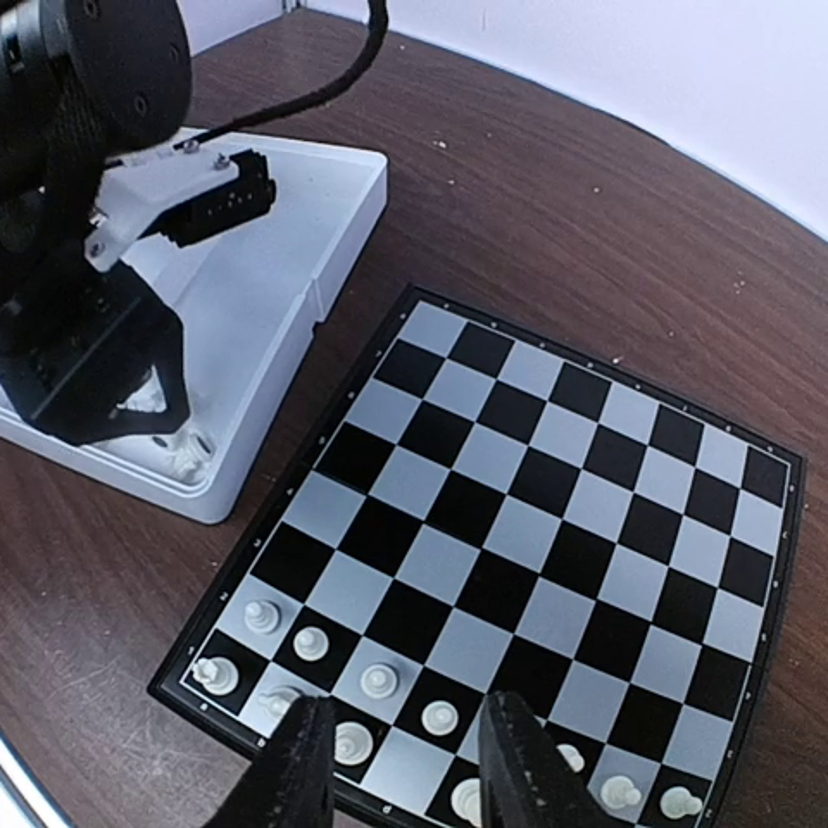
camera view, up or down, to get the fingers pointed at the white pawn seen at (678, 802)
down
Right or left: which way to slide the gripper toward the board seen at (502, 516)?
right
How far forward of the tool tip is the board, along the tool axis? I need it in inches. Digits only.
7.1
